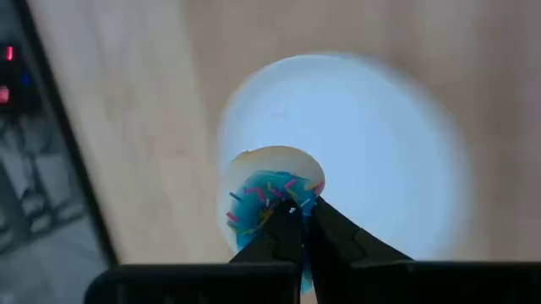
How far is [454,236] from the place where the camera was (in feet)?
0.678

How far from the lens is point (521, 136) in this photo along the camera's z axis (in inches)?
6.53

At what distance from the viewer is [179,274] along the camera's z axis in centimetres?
3.6

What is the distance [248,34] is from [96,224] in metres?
0.485

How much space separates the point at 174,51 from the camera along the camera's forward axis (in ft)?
0.943

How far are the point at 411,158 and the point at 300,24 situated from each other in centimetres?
13.1

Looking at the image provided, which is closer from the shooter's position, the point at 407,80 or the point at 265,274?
the point at 265,274

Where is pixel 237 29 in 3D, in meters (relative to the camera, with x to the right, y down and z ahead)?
(-0.031, -0.110, 0.240)

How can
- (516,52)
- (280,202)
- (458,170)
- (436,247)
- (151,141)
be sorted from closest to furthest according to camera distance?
(280,202) < (516,52) < (458,170) < (436,247) < (151,141)

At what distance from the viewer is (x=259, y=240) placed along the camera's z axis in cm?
6.8

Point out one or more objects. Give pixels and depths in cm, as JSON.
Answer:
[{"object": "white plate", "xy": [371, 144], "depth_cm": 20.8}, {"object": "blue donut", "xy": [270, 196], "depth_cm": 9.7}]

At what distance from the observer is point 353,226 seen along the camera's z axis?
77 mm

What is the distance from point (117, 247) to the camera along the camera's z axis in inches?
20.87

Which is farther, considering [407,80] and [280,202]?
[407,80]

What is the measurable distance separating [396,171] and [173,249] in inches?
14.60

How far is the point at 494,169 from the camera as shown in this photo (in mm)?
179

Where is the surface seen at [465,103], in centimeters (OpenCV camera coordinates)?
(12.4, -3.3, 17.4)
